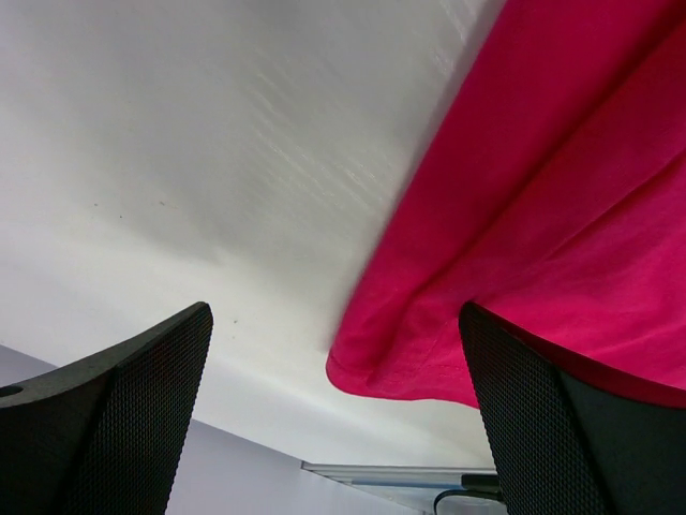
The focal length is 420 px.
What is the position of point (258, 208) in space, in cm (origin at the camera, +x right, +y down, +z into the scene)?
(-2.7, -1.6, 13.5)

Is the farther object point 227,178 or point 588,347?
point 588,347

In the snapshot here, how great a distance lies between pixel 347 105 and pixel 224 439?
0.46m

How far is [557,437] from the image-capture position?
83 mm

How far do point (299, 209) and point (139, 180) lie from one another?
2.05 inches

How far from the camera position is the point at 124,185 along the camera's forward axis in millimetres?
137

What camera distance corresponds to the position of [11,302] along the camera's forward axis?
24.2 cm

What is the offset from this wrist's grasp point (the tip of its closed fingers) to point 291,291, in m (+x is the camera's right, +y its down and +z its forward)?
(-0.019, -0.005, 0.026)

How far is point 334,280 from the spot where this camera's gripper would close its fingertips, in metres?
0.02

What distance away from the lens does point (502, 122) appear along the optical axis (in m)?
0.09

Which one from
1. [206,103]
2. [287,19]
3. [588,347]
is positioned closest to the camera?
[287,19]

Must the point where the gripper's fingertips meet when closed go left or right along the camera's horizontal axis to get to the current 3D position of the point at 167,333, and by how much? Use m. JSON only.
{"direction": "left", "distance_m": 0.043}

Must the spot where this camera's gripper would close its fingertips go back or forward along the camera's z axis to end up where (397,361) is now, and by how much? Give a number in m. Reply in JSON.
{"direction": "forward", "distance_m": 0.035}

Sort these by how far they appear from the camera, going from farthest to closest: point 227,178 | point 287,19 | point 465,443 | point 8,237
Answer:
point 465,443, point 8,237, point 227,178, point 287,19

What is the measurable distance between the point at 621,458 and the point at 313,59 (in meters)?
0.09

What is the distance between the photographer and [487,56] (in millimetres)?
83

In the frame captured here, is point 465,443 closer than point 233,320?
No

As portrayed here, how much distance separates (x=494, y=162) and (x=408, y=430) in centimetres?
26.9

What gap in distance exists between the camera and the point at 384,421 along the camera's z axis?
1.017ft

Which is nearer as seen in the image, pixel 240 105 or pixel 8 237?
pixel 240 105

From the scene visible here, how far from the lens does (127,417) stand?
8.9cm

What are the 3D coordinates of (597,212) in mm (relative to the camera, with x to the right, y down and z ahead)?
(61, -11, 101)

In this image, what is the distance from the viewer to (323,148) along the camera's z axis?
0.362 feet

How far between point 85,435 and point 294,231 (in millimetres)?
84

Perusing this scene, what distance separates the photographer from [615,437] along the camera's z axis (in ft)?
0.21

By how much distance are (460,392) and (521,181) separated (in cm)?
14.2

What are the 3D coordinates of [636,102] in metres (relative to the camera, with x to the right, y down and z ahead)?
(0.057, -0.031, 0.082)
